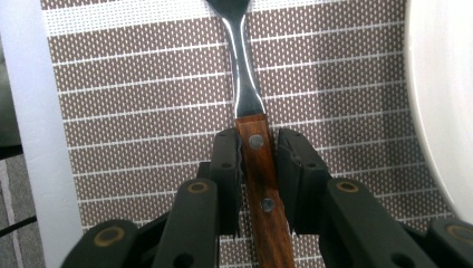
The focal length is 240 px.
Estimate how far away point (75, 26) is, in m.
0.11
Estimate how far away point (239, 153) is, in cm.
8.6
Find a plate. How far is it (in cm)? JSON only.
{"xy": [438, 24], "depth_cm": 7.5}
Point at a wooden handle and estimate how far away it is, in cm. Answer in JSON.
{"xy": [267, 208], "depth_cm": 9.1}
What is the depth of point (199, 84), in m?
0.11
